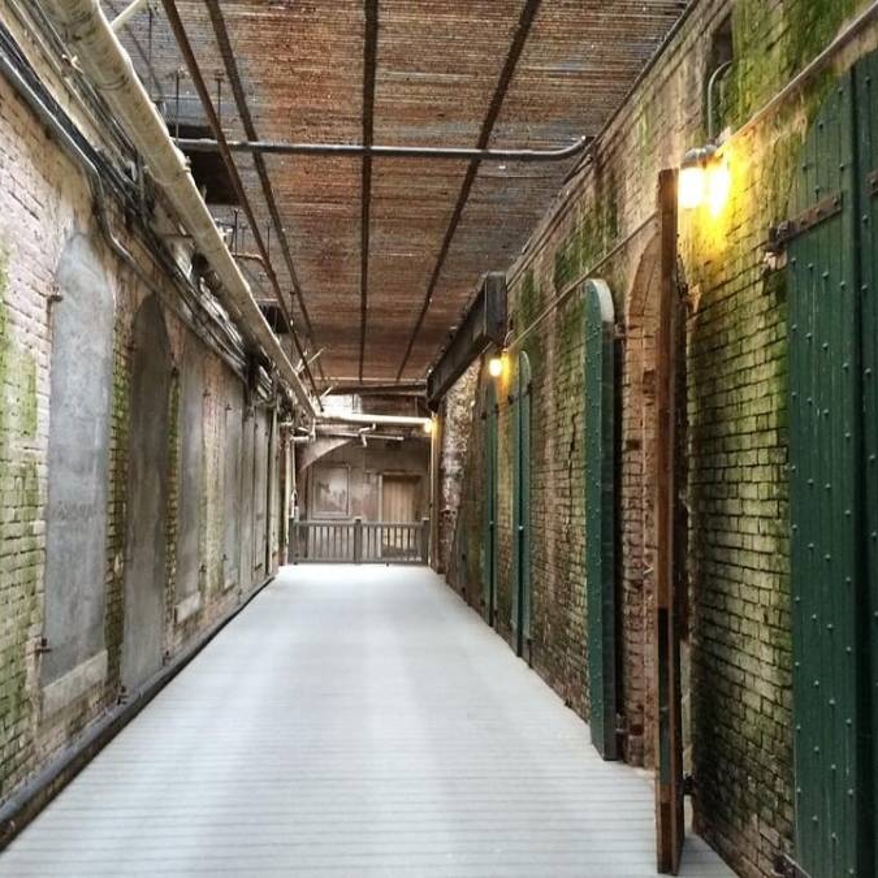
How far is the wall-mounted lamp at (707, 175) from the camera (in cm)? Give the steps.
Edges: (713, 145), (713, 215)
Physical size: about 31.3 cm
Size in pixels = 215 - 145 = 70 px
Focal length: about 870 px
Distance from the camera = focal length * physical size / size in pixels = 870 * 31.3 / 70 = 389.0 cm
